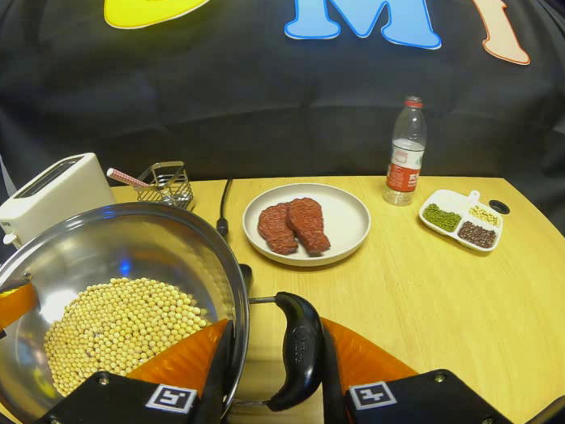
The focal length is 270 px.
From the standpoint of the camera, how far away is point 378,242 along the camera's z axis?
0.390 metres

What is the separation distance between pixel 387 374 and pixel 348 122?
20.54 inches

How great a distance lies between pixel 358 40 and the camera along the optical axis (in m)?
0.396

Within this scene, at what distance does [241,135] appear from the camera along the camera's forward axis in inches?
20.70

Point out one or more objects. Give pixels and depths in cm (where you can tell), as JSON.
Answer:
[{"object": "water bottle", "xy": [405, 153]}, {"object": "pot", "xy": [110, 258], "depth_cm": 22.3}, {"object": "divided bean tray", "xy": [464, 209], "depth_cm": 42.0}, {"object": "wooden table", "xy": [477, 307], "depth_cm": 25.8}, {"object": "power cable", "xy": [222, 209]}]

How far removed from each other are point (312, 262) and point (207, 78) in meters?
0.444

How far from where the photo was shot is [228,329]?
0.121 meters

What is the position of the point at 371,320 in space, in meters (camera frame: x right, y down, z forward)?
(0.109, 0.146, 0.273)

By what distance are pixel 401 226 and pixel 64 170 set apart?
575 millimetres

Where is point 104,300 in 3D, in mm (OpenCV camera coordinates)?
(-171, 97, 195)

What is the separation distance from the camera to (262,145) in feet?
1.767

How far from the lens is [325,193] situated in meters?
0.487

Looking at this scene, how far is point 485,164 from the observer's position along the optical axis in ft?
1.728

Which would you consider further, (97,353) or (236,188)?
(236,188)

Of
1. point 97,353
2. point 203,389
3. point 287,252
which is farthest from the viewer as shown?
point 287,252

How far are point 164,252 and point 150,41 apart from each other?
0.499 meters

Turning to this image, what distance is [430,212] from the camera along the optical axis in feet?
1.397

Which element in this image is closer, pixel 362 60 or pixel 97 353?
pixel 97 353
